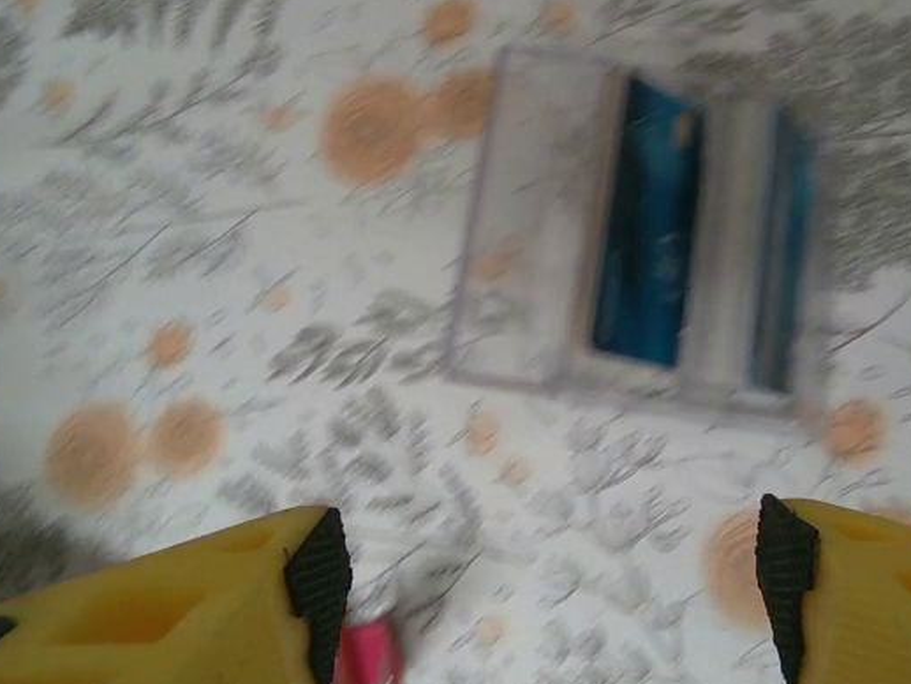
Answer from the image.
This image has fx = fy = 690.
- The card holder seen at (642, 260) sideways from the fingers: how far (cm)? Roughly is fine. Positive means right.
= 3
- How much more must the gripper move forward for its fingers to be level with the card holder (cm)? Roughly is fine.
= 11
